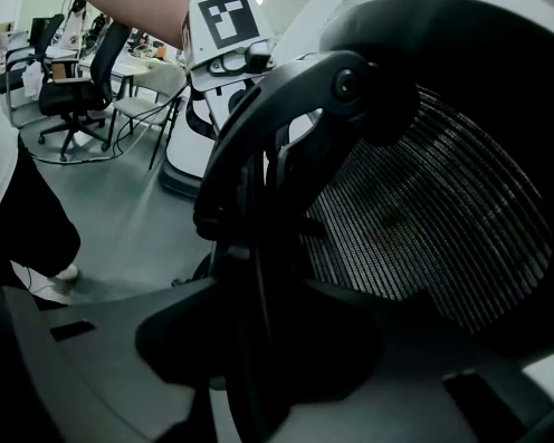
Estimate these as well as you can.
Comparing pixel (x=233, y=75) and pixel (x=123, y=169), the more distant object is pixel (x=123, y=169).
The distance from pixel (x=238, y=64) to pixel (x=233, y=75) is 1.4 centimeters.
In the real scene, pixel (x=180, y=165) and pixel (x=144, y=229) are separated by 51.0 centimeters, point to point.
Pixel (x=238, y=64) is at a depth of 13.0 centimeters.
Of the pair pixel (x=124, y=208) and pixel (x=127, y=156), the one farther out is pixel (x=127, y=156).
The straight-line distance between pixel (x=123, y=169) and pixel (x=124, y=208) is 40.5 centimeters.
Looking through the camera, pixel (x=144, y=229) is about 92.6 centimeters away.
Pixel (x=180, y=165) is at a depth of 105.1 centimeters.
